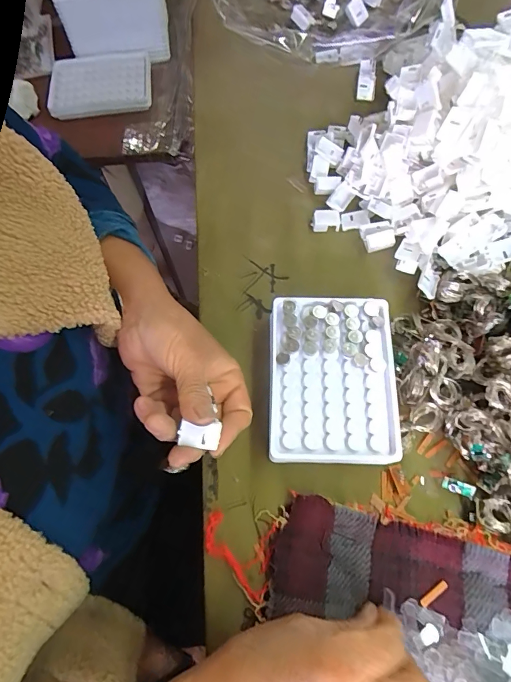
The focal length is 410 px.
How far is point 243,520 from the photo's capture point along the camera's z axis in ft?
1.01

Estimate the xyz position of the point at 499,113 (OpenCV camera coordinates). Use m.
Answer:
(0.192, -0.179, 0.322)

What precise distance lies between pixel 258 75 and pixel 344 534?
0.51 metres

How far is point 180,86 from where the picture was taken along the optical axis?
0.54 metres

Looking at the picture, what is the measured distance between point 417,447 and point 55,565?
269mm

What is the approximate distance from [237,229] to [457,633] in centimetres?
36.5

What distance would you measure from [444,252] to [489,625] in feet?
0.90

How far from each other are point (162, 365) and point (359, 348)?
0.15m

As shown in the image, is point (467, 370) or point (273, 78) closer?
point (467, 370)

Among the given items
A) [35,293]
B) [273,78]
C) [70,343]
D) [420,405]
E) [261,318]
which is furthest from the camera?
[273,78]

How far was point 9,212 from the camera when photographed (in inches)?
10.50

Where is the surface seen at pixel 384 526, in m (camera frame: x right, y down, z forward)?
(0.091, 0.131, 0.288)

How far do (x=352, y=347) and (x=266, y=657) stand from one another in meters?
0.21

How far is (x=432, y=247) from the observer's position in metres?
0.36

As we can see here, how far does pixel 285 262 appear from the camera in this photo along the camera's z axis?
0.40 meters

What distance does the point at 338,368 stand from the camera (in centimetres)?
32.2

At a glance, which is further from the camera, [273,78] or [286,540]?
[273,78]

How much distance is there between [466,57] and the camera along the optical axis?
1.122ft

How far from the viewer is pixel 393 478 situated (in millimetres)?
312

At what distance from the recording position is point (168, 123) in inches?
20.80

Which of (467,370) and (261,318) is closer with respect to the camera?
(467,370)

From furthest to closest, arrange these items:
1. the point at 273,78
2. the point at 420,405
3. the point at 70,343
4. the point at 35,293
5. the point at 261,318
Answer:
the point at 273,78
the point at 261,318
the point at 420,405
the point at 70,343
the point at 35,293

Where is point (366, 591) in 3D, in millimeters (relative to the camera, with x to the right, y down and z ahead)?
(75, 170, 277)
